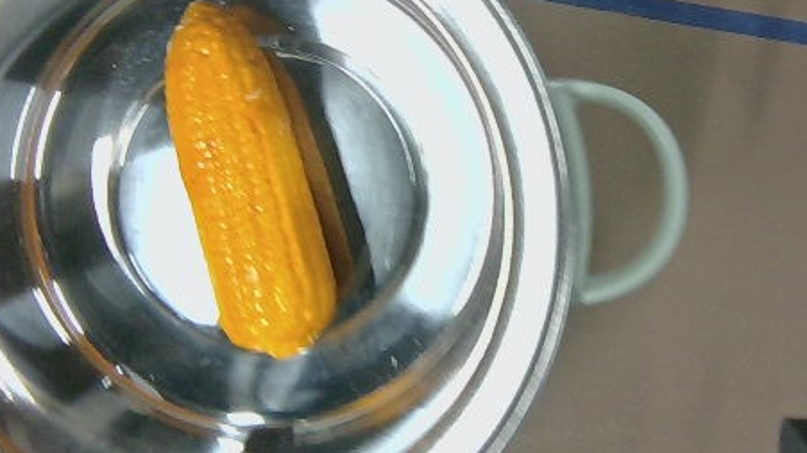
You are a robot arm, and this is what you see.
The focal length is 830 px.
[request] which of the pot located at column 523, row 179 and the corn located at column 247, row 183 does the camera see from farther away
[A] the pot
[B] the corn
[reply] B
[request] I'm curious how wide the corn located at column 247, row 183 is.
[A] 90 millimeters
[B] 44 millimeters
[reply] B
[request] What would the corn located at column 247, row 183 measure tip to tip?
[A] 135 millimeters
[B] 67 millimeters
[reply] A
